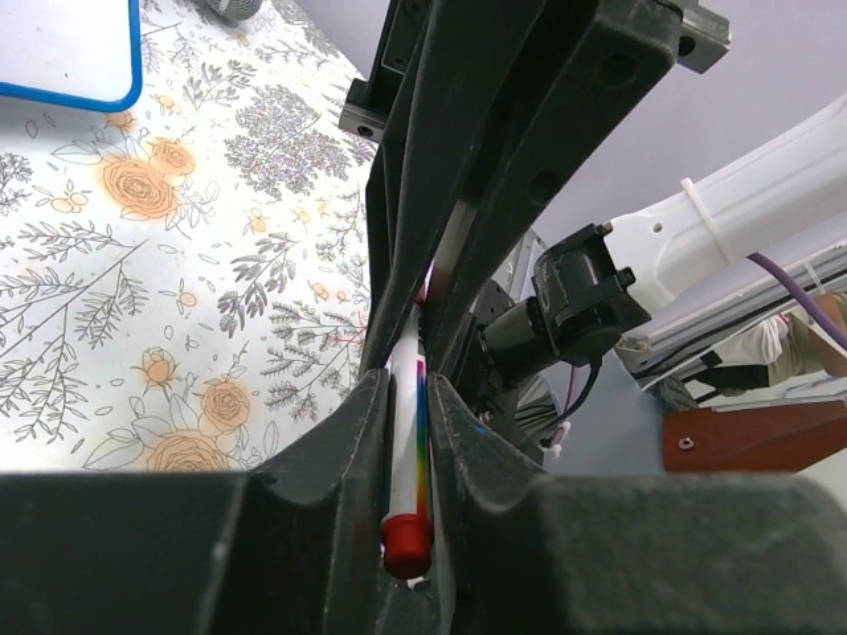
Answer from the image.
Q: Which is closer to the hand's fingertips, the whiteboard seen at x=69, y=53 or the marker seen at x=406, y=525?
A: The nearer one: the marker.
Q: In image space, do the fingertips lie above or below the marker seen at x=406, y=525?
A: In the photo, the fingertips are above the marker seen at x=406, y=525.
